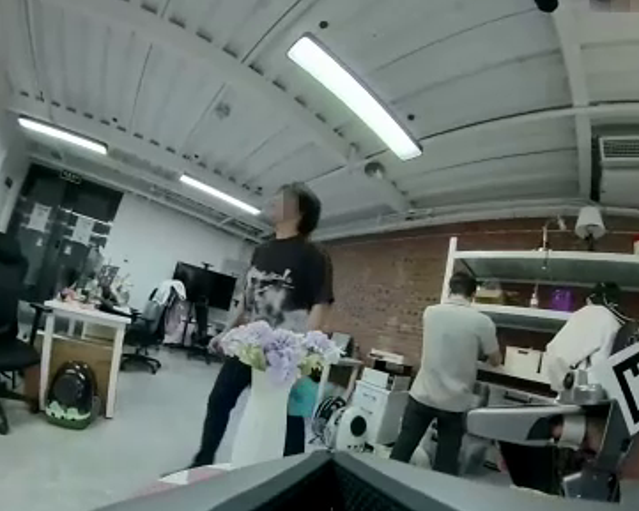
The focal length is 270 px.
(1) Which one is closer up, the spot at [500, 129] or the spot at [246, 294]? Answer in a sentence.
Solution: The spot at [246, 294] is the nearer one.
(2) Tell me the distance from the viewpoint to the spot at [510, 128]. Answer in a sentence.
Solution: I'd estimate 1.93 metres.
(3) Tell me how far into the scene the spot at [427, 393] sits, measured from the camera. Answer in a sentence.
Solution: I'd say 1.36 metres.
(4) Which of the spot at [183, 204] and the spot at [576, 301] is at the greater distance from the camera? Tell me briefly.
Solution: The spot at [183, 204], I'd say.
(5) Would the spot at [193, 326] be more than 2.9 metres from the camera in this shot?
Solution: Yes.
(6) Report the point-to-point distance between the spot at [427, 393] and the spot at [510, 128]. Answer in a sentence.
Solution: I get 2.20 metres.
(7) The spot at [246, 294] and the spot at [500, 129]: distance? Answer in a sentence.
Solution: That's roughly 2.36 metres.
